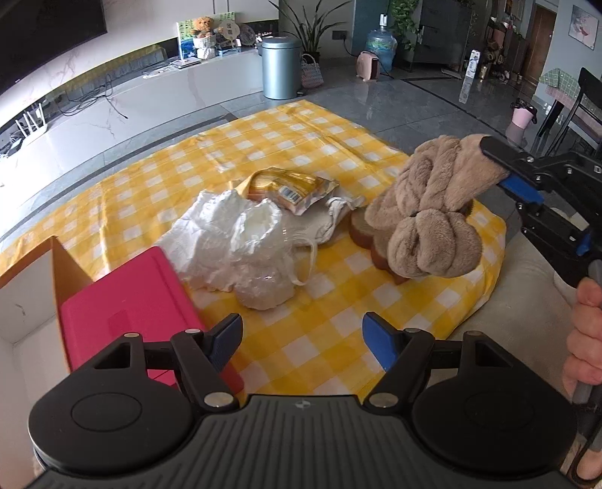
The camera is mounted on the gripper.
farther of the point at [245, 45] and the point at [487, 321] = The point at [245, 45]
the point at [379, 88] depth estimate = 68.5 inches
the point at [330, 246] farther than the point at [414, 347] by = 10.7 inches
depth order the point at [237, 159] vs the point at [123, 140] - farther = The point at [123, 140]
